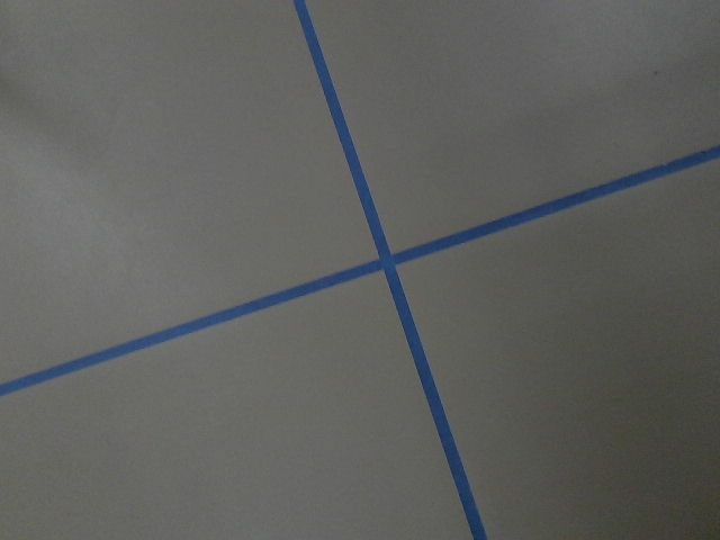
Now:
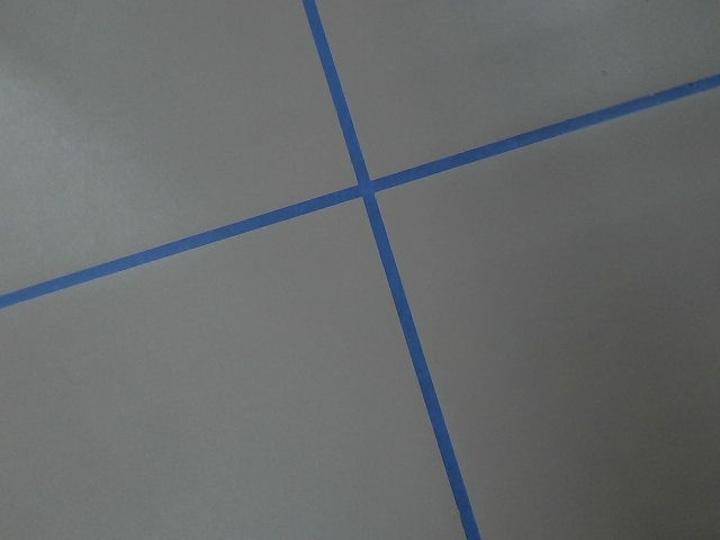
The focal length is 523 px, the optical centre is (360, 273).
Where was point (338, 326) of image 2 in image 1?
[362, 397]
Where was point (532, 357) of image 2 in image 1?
[556, 426]
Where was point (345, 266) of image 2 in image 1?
[369, 337]
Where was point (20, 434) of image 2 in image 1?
[64, 503]
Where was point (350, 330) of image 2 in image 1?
[374, 400]
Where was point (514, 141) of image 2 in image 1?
[530, 212]
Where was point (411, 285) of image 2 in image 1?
[433, 355]
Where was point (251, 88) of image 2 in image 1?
[277, 169]
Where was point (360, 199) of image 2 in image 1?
[382, 272]
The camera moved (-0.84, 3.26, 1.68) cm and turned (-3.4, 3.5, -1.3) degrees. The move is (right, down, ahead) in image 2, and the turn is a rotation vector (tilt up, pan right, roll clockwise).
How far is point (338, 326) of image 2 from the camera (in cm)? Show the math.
In image 1: (362, 397)
Lens distortion: small
With the camera's turn undone = (362, 397) rotated by (3.4, -3.5, 1.3) degrees = (328, 364)
Shift in y = 364 - 326 = 38 px
Pixels from centre = 364 - 273 = 91 px
Depth = (focal length * move down - pixels from centre * move ahead) / shift = (523 * 3.26 - 91 * 1.68) / 38 = (1704.98 - 152.88) / 38 = 1552.1 / 38 = 40.8 cm
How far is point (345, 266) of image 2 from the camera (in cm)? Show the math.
In image 1: (369, 337)
Lens distortion: small
With the camera's turn undone = (369, 337) rotated by (3.4, -3.5, 1.3) degrees = (336, 306)
Shift in y = 306 - 266 = 40 px
Pixels from centre = 306 - 273 = 33 px
Depth = (focal length * move down - pixels from centre * move ahead) / shift = (523 * 3.26 - 33 * 1.68) / 40 = (1704.98 - 55.44) / 40 = 1649.54 / 40 = 41.2 cm
